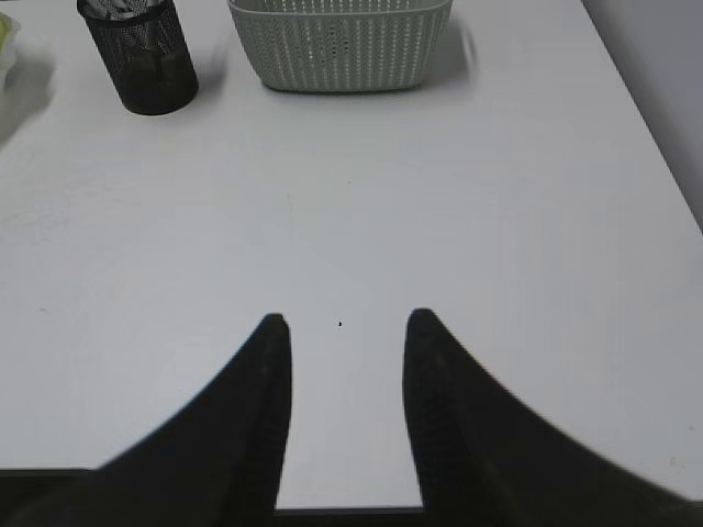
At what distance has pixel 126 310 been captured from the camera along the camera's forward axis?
15.23 inches

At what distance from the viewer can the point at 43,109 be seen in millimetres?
519

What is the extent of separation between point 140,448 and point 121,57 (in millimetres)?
475

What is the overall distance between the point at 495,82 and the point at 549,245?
197mm

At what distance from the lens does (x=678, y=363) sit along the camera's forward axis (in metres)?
0.354

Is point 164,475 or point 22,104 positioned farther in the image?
point 22,104

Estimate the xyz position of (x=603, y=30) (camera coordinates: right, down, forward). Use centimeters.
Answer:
(27.2, -23.2, 59.1)

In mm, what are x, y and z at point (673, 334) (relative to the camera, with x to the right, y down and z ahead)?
(216, 61, 366)

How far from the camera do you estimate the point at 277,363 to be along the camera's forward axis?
97mm

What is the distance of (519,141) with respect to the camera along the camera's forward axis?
47.9 centimetres

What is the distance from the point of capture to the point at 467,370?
9.2cm

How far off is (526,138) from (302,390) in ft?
0.972

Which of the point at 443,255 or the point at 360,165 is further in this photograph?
the point at 360,165

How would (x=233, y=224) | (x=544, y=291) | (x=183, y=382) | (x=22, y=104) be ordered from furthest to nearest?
(x=22, y=104) > (x=233, y=224) > (x=544, y=291) > (x=183, y=382)

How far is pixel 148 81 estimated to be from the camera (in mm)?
489

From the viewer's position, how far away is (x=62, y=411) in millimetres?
345

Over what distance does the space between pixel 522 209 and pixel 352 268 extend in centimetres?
14.7

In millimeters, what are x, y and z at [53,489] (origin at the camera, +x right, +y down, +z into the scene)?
(-175, 144, 317)

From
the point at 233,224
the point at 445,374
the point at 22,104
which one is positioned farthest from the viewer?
the point at 22,104

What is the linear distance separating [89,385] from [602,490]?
361 millimetres

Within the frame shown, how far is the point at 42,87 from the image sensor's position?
539 mm

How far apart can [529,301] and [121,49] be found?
1.287 feet

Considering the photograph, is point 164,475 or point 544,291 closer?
point 164,475
